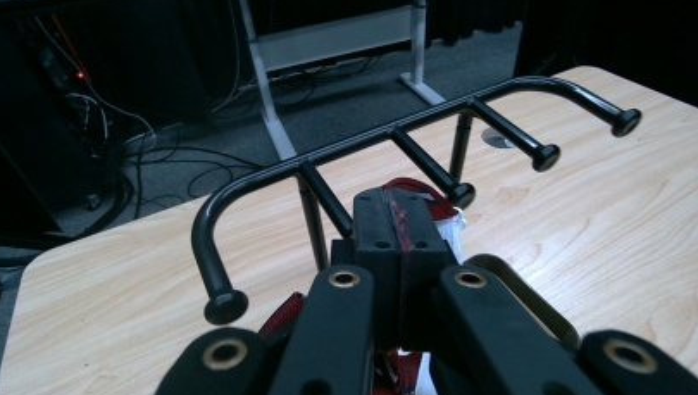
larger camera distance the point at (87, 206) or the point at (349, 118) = the point at (349, 118)
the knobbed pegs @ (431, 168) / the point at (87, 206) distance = 1.543 metres
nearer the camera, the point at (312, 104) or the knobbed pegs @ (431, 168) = the knobbed pegs @ (431, 168)
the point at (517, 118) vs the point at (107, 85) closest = the point at (517, 118)
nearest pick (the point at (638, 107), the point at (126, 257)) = the point at (126, 257)
